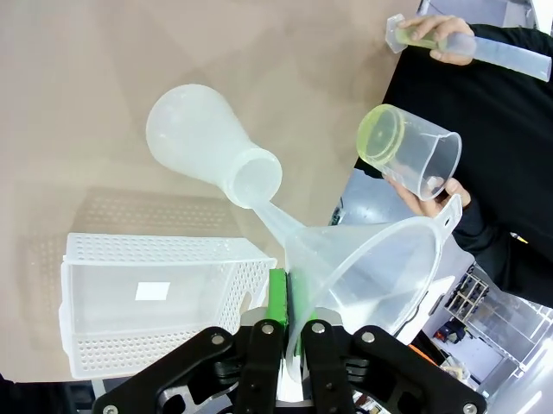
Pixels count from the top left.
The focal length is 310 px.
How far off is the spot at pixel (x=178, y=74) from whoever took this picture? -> Around 314 mm
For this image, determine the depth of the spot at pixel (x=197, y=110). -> Around 292 mm
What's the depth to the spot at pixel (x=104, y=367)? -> Around 368 mm
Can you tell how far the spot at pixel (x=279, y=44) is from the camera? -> Around 362 mm
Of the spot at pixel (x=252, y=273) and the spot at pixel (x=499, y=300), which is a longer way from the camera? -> The spot at pixel (x=499, y=300)
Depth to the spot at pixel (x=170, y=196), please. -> Around 383 mm
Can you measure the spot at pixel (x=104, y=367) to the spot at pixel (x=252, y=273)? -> Around 276 mm
